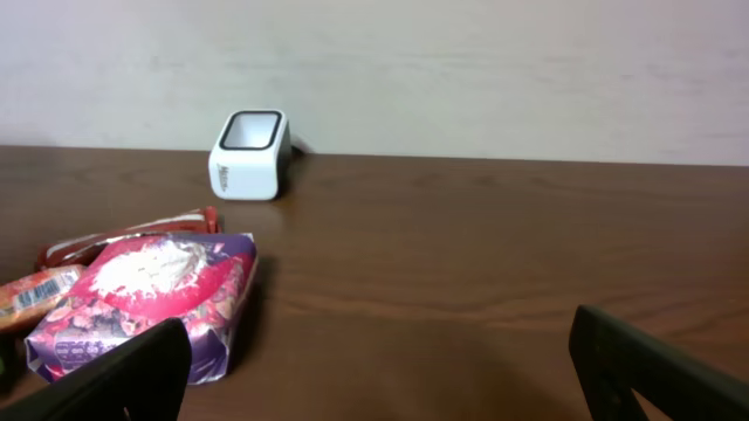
Current distance from fingertips to the orange packet? Tell me briefly.
Answer:
Distance from the fingertips to the orange packet: 33.1 centimeters.
